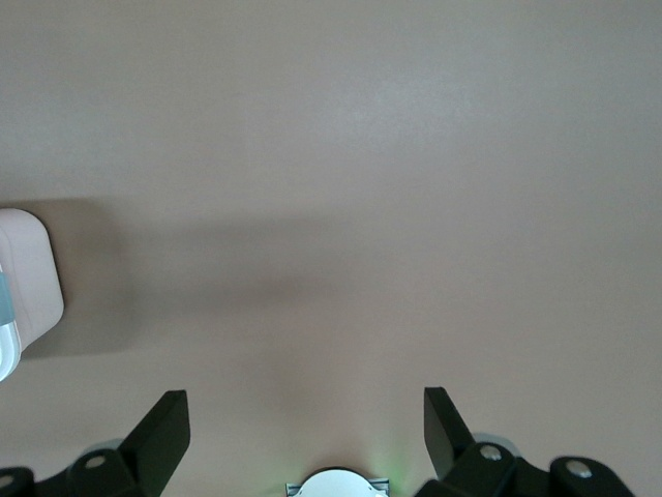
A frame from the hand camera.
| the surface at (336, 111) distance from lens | 0.568 m |
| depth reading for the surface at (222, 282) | 0.629 m |
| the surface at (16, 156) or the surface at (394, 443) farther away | The surface at (394, 443) |
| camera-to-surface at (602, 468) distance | 0.095 m |
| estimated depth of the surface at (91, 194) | 0.598 m |
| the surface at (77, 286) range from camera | 0.633 m |
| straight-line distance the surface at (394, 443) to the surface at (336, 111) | 0.560 m |
